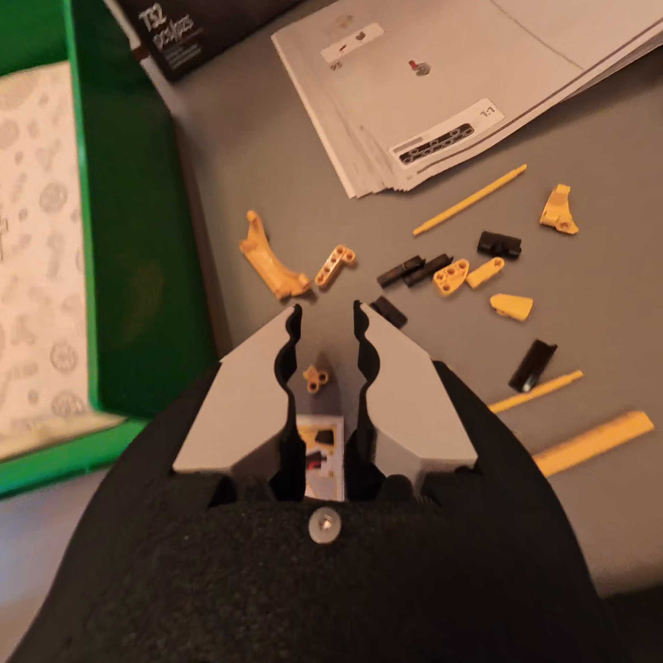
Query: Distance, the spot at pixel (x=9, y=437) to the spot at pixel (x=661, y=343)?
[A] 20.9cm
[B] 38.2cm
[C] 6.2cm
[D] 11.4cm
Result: B
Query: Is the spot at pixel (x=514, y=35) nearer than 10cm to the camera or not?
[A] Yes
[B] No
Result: B
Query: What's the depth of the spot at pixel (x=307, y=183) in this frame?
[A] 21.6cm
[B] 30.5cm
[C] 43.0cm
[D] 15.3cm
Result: A
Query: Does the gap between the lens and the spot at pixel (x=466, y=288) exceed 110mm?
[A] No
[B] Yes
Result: B
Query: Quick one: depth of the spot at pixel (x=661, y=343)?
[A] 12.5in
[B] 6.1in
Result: B
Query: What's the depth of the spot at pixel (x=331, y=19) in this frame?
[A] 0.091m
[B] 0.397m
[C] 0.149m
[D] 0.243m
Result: D
